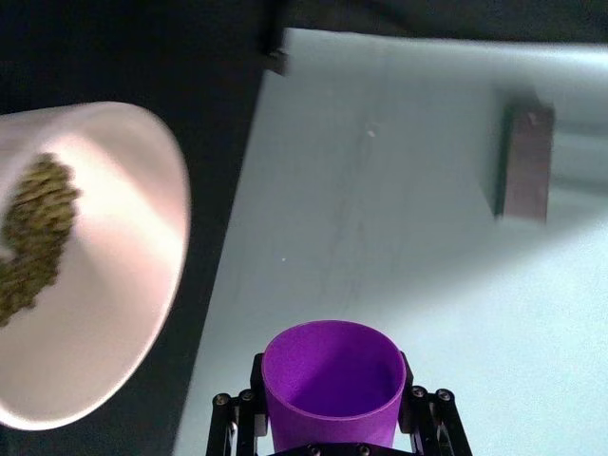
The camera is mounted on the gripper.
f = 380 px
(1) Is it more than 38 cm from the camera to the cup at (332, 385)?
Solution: No
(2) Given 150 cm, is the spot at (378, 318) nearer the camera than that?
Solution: Yes
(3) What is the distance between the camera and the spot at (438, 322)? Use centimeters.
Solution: About 77.3 cm from the camera.
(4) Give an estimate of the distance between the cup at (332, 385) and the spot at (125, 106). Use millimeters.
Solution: Roughly 145 mm in a straight line.
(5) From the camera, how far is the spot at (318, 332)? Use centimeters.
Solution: I'd estimate 16.2 cm.
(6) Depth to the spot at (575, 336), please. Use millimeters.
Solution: It's roughly 746 mm from the lens.
